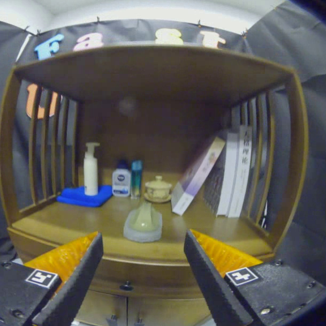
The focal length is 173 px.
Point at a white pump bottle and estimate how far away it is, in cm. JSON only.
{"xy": [91, 169], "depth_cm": 52.4}
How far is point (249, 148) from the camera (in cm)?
35.6
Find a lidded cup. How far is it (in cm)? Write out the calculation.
Position in the image: (158, 189)
Endpoints: (145, 187), (171, 191)
Size in the image = √((171 − 145)² + (191 − 187)²) = 26 px
Physical size ≈ 7.9 cm
Depth = focal length × physical size / size in the image = 173 × 7.9 / 26 = 52.6 cm
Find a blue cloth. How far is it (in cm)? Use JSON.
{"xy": [83, 196], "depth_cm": 46.3}
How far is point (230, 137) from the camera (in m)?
0.370
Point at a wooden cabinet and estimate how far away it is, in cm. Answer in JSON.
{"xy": [146, 132], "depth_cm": 55.6}
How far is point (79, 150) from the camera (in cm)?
59.6
